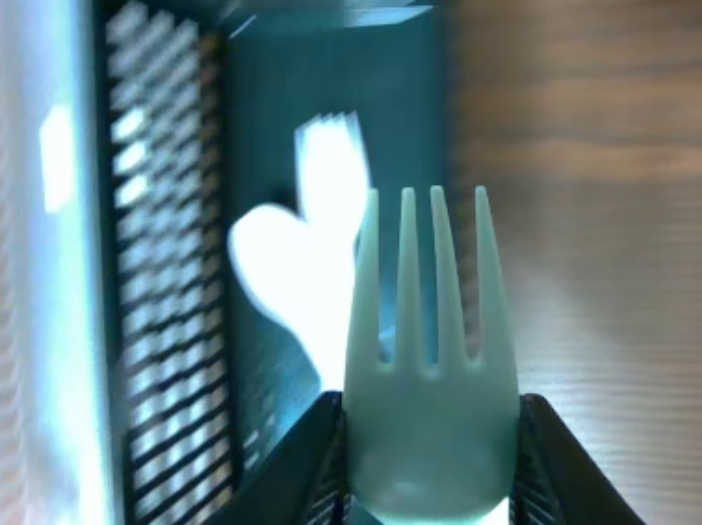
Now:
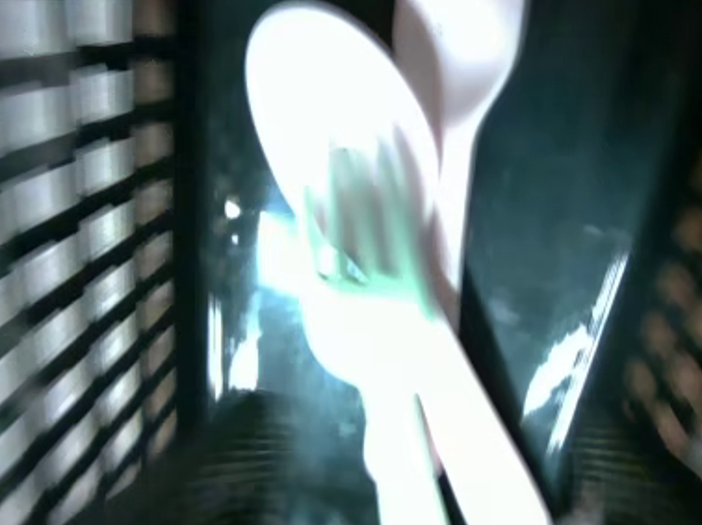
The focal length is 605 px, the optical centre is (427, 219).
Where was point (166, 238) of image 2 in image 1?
[217, 312]
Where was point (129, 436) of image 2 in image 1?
[198, 410]
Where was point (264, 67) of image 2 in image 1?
[250, 227]
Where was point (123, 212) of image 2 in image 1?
[196, 294]
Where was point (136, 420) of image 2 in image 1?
[202, 403]
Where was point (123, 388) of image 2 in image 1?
[196, 381]
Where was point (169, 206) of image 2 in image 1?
[219, 297]
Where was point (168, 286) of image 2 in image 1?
[219, 338]
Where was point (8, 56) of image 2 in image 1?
[156, 228]
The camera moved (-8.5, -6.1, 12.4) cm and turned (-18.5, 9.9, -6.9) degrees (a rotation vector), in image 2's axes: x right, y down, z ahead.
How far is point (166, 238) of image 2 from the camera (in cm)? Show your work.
In image 1: (217, 312)
Lens distortion: small
With the camera's turn undone = (217, 312) rotated by (18.5, -9.9, 6.9) degrees = (89, 79)
Parallax in y = 79 - 238 = -159 px
Pixels from centre = 79 - 219 = -140 px
Depth = (focal length * move down - pixels from centre * move ahead) / parallax = (605 * (-6.1) - (-140) * 12.4) / (-159) = (-3690.5 - (-1736)) / (-159) = -1954.5 / (-159) = 12.3 cm
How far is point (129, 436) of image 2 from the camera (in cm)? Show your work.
In image 1: (198, 410)
Lens distortion: small
With the camera's turn undone = (198, 410) rotated by (18.5, -9.9, 6.9) degrees = (70, 180)
Parallax in y = 180 - 436 = -256 px
Pixels from centre = 180 - 219 = -39 px
Depth = (focal length * move down - pixels from centre * move ahead) / parallax = (605 * (-6.1) - (-39) * 12.4) / (-256) = (-3690.5 - (-483.6)) / (-256) = -3206.9 / (-256) = 12.5 cm
